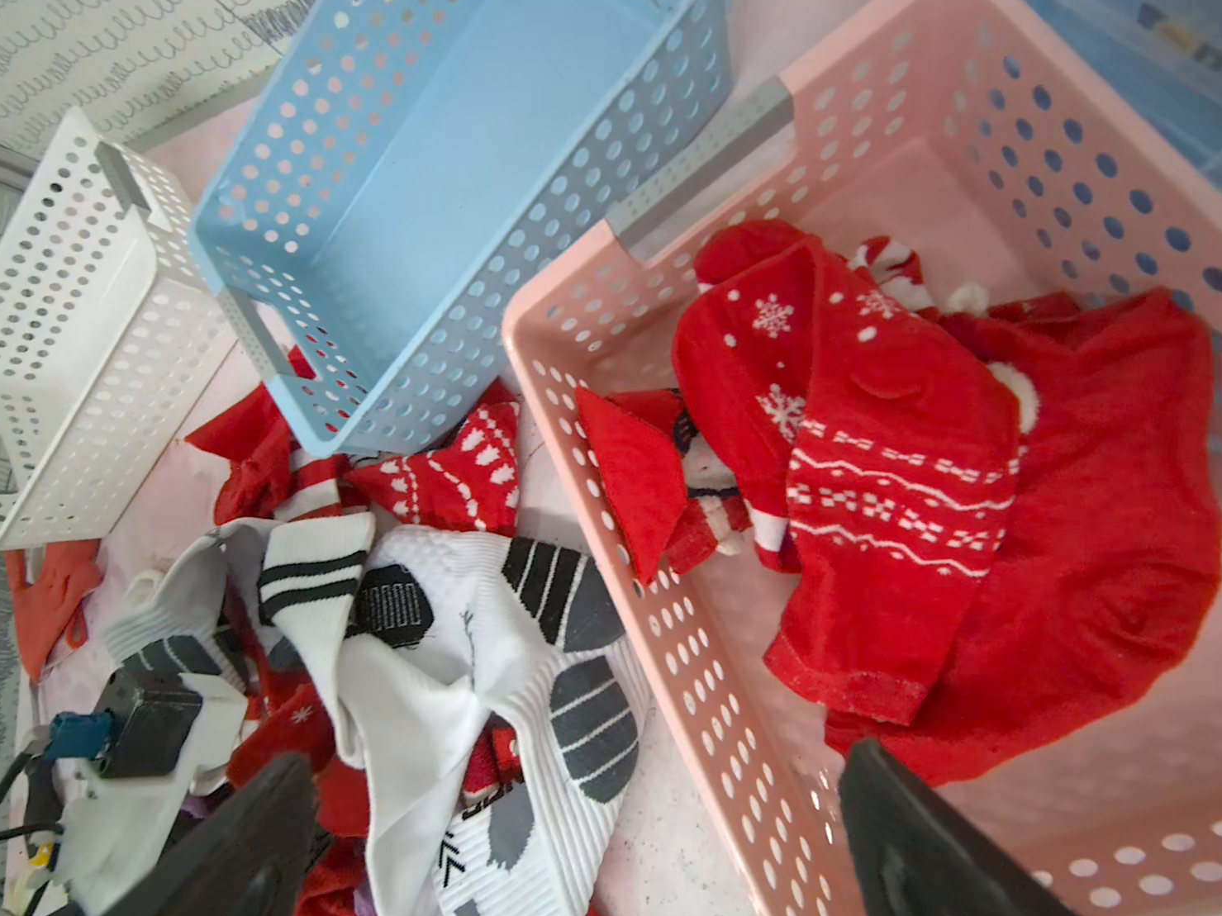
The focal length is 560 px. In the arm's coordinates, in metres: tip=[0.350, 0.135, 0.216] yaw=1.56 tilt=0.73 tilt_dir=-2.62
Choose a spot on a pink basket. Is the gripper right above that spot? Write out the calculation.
Pink basket: at (728, 752)
Where the gripper would land: (739, 636)
Gap right in the picture ≈ 0.001 m
Gap up in the picture ≈ -0.036 m
Picture right, in the arm's axes = (cos(yaw), sin(yaw)) = (cos(1.56), sin(1.56)) = (0.011, 1.000)
Picture up, in the arm's axes = (-sin(yaw), cos(yaw)) = (-1.000, 0.011)
Move = gap right × picture right + gap up × picture up = 0.001 × (0.011, 1.000) + (-0.036) × (-1.000, 0.011) = (0.036, 0.001) m
Goal = tip + move = (0.350, 0.135) + (0.036, 0.001) = (0.386, 0.136) m
Distance to move = √(0.036² + 0.001²) = 0.036 m
Lined up (within 0.02 m)? 0.036 ≥ 0.02, so no
